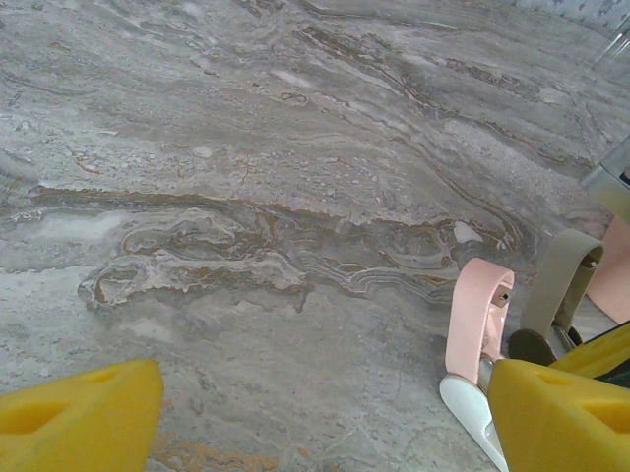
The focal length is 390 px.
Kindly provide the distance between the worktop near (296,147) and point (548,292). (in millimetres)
172 millimetres.

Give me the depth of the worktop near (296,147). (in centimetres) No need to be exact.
26 centimetres.

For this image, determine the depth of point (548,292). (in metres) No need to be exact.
0.19 metres.

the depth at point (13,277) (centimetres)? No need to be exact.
16 centimetres.

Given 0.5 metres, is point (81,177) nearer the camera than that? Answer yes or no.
Yes.

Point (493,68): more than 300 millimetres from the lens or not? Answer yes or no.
Yes.

